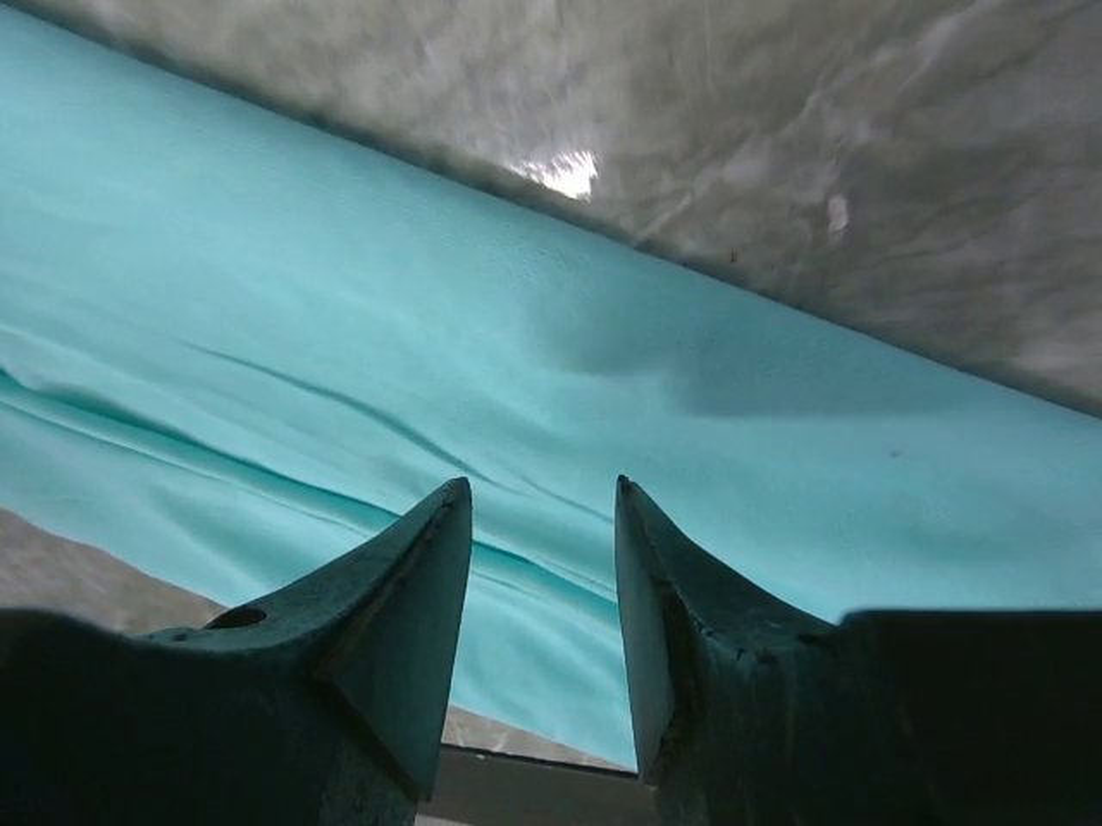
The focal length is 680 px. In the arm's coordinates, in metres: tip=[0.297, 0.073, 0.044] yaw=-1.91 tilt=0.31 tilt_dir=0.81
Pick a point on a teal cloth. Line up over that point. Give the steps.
Teal cloth: pixel (269, 327)
Going straight down, the gripper lands at: (582, 396)
Gap right in the image: about -0.091 m
Gap up in the image: about 0.004 m
Image right, in the arm's axes = (cos(yaw), sin(yaw)) = (cos(-1.91), sin(-1.91)) = (-0.333, -0.943)
Image up, in the arm's axes = (-sin(yaw), cos(yaw)) = (0.943, -0.333)
Move = gap right * image right + gap up * image up = -0.091 * (-0.333, -0.943) + 0.004 * (0.943, -0.333) = (0.034, 0.084) m
New position = tip + move = (0.297, 0.073) + (0.034, 0.084) = (0.331, 0.157) m
Length of the move = sqrt(0.034^2 + 0.084^2) = 0.091 m
Lined up to begin with (within 0.02 m)? 0.091 >= 0.02, so no
